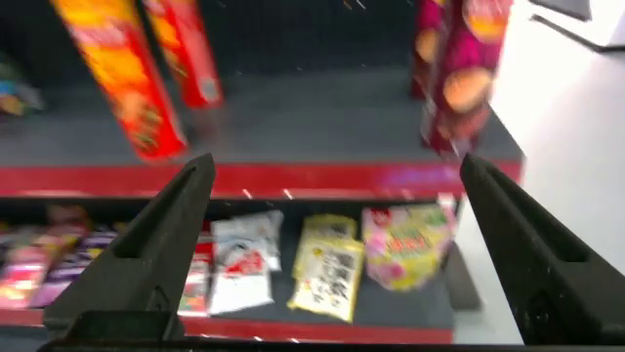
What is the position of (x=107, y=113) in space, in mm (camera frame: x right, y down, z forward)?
(-368, -115, 575)

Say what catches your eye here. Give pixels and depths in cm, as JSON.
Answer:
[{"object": "maroon cans", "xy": [459, 88], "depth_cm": 32.0}, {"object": "red can", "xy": [122, 83], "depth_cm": 34.2}]

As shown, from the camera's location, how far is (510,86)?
2.263 meters

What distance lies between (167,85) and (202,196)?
62.1 centimetres

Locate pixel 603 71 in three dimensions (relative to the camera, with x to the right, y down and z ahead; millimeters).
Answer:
(2035, -751, 2298)

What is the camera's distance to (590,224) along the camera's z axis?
1.457m

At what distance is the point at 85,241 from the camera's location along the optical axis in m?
0.893

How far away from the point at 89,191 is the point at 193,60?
24.0 centimetres

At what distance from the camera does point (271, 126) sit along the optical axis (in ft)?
1.528

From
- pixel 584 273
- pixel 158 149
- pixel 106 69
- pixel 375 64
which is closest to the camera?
pixel 584 273

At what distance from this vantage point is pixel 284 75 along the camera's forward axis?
2.045 ft

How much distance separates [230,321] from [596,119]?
7.716 ft

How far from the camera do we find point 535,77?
2.310m

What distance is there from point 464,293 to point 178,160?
1137 mm

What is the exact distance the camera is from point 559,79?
2.279 meters

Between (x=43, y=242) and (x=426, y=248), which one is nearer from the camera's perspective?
(x=426, y=248)

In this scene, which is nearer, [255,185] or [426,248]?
[255,185]

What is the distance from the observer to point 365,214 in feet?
2.039
